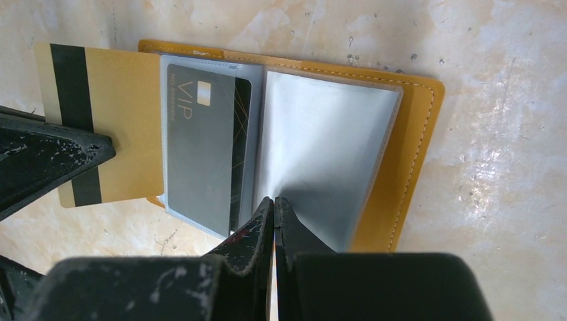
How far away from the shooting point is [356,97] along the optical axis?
0.116 metres

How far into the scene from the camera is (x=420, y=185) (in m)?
0.126

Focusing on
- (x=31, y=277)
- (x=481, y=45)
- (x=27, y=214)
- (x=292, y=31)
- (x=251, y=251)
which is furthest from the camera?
(x=31, y=277)

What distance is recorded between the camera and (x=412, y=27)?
0.363 ft

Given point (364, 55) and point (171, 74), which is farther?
point (171, 74)

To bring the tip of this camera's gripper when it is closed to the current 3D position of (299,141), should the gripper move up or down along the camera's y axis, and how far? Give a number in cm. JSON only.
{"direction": "up", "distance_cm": 3.0}

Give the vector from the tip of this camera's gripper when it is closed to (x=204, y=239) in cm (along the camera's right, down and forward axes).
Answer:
(-4.8, 3.0, 4.2)

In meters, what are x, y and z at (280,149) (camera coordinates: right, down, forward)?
(-0.002, -0.006, 0.138)

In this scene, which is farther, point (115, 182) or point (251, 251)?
point (115, 182)

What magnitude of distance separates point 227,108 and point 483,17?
10.7cm

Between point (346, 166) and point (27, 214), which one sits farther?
point (27, 214)

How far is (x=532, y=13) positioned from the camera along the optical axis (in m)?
0.096

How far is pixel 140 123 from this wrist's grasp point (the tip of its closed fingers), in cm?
8.7

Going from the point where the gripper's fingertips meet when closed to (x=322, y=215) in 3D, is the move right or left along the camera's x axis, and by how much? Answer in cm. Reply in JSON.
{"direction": "right", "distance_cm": 2.2}

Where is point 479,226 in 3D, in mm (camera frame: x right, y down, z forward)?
(83, 27, 121)

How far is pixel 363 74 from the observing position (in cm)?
12.2

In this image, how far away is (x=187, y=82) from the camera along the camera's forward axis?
0.469ft

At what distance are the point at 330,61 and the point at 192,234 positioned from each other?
0.141 metres

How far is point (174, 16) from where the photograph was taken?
0.498 feet

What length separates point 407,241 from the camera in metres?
0.136

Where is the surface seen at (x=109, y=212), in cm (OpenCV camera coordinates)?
(-13.7, 4.0, 22.6)

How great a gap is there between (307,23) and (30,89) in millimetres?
228

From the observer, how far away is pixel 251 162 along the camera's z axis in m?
0.145

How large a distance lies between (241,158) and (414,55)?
88mm

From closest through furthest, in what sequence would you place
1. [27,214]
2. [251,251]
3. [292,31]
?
1. [251,251]
2. [292,31]
3. [27,214]

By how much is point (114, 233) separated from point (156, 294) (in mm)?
239

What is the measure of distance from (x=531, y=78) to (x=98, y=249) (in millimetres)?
306
